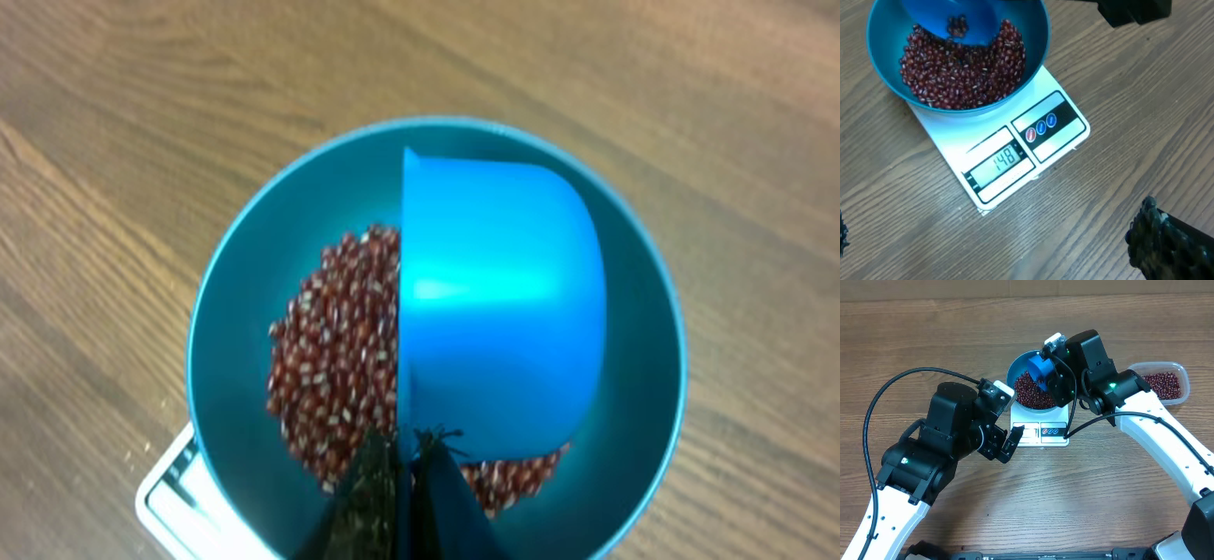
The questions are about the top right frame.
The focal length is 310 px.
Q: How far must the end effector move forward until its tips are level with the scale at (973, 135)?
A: 0.211 meters
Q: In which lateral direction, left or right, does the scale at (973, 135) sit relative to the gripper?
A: left
